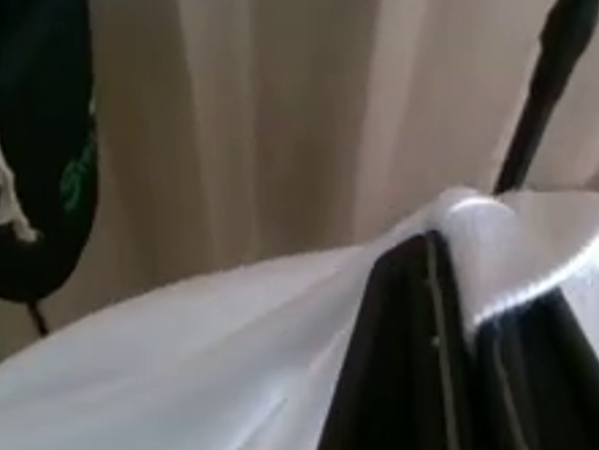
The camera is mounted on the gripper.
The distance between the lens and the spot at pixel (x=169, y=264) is 1108 mm.
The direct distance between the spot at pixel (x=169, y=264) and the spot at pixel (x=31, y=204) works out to 537 mm.
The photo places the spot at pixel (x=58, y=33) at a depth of 545 mm.
